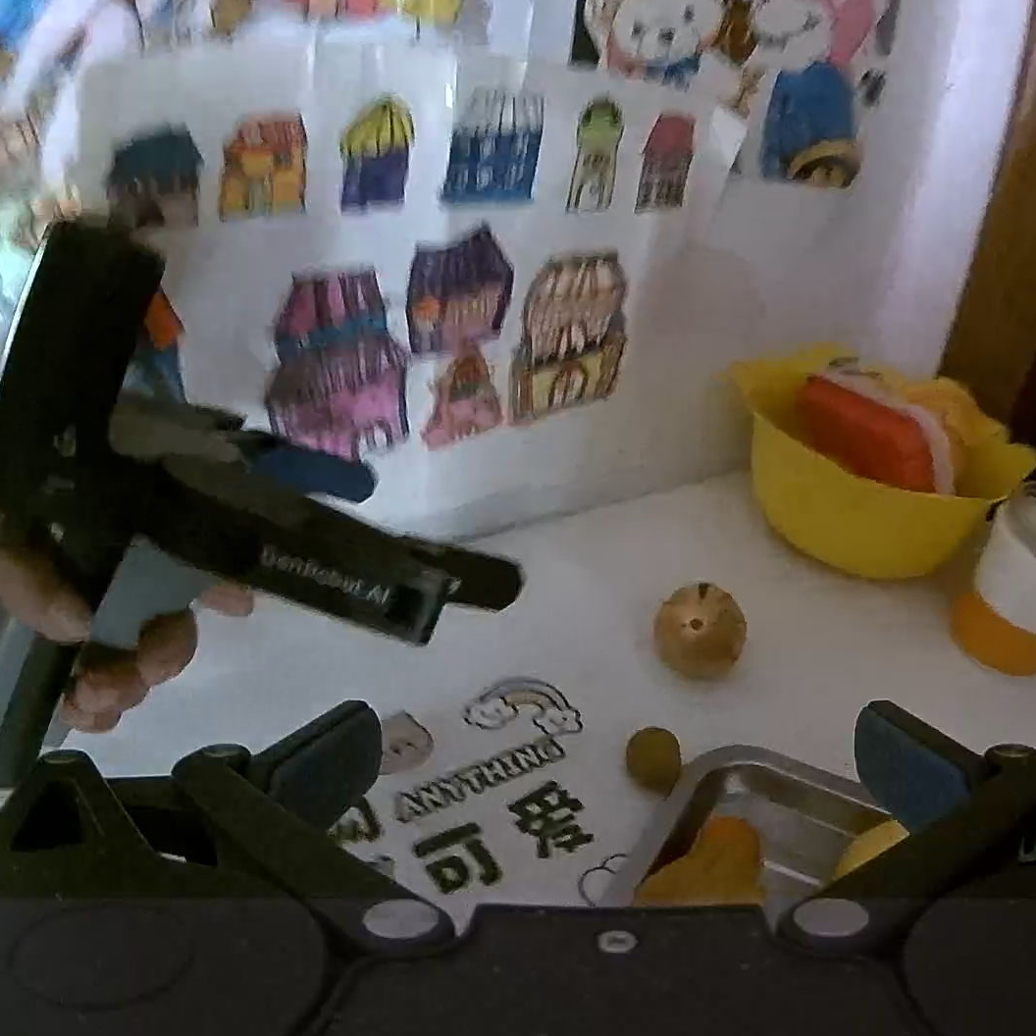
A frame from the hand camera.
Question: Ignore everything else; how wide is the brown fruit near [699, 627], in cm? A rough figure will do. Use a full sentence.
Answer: From the image, the width of the brown fruit near [699, 627] is estimated at 5 cm.

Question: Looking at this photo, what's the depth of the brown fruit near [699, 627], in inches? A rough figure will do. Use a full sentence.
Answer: From the lens, the brown fruit near [699, 627] is about 15 in away.

